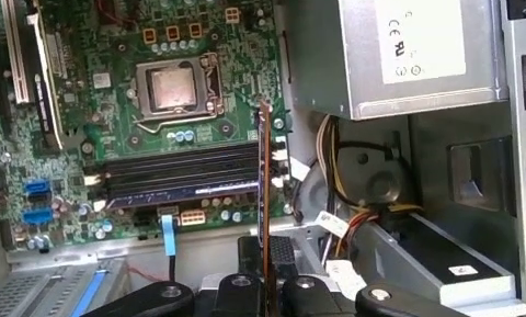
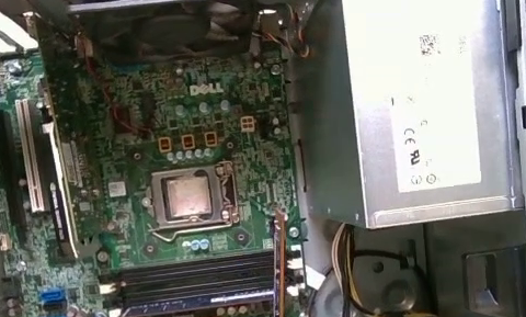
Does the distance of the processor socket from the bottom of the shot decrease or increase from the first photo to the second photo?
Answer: Decrease
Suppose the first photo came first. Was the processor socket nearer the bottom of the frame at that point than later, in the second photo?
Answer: No
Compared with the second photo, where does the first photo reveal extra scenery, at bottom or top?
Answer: Bottom
